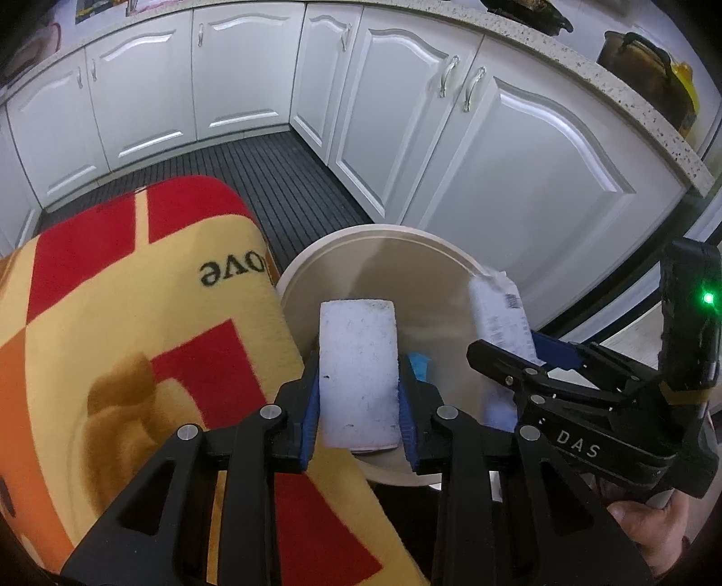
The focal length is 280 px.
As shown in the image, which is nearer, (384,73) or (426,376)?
(426,376)

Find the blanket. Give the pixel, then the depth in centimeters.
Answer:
[135, 338], 12.0 centimeters

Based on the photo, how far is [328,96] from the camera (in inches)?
32.23

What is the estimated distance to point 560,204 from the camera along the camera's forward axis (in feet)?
1.18

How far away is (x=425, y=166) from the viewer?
60.2 centimetres

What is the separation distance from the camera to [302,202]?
945 mm

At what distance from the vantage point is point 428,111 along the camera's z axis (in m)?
0.52

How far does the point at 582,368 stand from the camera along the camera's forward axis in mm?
140

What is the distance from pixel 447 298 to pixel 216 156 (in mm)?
1177

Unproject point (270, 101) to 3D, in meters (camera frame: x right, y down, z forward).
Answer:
(-0.405, -0.898, 1.014)

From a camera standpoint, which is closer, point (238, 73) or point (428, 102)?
point (428, 102)

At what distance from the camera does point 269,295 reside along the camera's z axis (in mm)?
162

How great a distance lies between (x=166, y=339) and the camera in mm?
126

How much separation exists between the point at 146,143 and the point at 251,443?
4.491 ft

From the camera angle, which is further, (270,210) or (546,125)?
(270,210)

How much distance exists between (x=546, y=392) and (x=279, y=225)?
883 mm

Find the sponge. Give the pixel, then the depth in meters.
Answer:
(358, 374), 0.090 meters

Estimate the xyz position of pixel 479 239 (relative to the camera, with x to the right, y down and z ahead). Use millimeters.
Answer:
(263, -121, 553)

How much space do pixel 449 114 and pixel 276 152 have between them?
2.873ft
